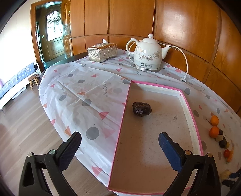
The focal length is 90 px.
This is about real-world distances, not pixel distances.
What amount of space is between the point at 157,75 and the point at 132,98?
21.4 centimetres

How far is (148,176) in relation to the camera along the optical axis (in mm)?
126

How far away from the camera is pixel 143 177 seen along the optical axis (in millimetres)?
124

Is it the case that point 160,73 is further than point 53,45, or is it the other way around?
point 53,45

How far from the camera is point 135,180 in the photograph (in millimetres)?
122

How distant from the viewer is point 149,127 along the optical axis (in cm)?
20.4

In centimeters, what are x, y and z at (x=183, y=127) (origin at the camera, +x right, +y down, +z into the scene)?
(17.0, 6.0, 20.0)

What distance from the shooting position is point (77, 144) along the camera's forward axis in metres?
0.094

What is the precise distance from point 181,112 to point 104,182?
10.76 inches

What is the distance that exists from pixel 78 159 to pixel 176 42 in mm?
658

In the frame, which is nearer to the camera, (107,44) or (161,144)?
(161,144)

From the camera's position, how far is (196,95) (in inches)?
11.75

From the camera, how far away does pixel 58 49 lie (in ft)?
9.106

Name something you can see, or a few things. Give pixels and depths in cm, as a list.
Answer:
- tabletop (93, 84): 33.0 cm
- pink tray (192, 121): 18.6 cm

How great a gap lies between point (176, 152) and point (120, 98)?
8.92 inches

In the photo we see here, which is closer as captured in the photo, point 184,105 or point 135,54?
point 184,105

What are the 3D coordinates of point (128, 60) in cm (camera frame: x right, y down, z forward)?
(5.2, -27.5, 52.3)

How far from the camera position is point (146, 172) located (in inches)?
5.21
